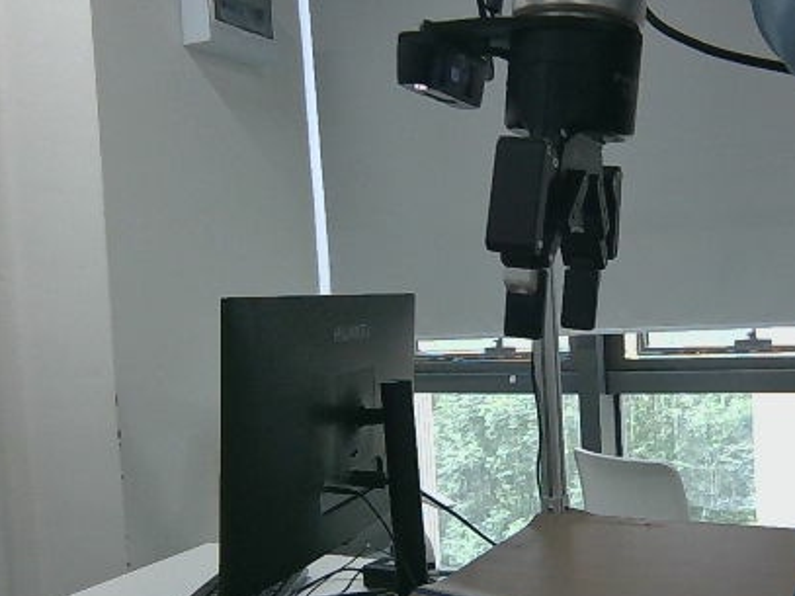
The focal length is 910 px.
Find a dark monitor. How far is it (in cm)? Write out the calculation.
Position in the image: (319, 464)
Opposite edges: (321, 296), (321, 555)
Apparent size = 555 - 296 = 259 px
True size ≈ 31.1 cm
Depth = focal length × true size / apparent size = 910 × 31.1 / 259 = 109.3 cm
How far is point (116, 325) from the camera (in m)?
2.136
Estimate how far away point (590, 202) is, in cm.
52.3
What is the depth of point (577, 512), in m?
1.339
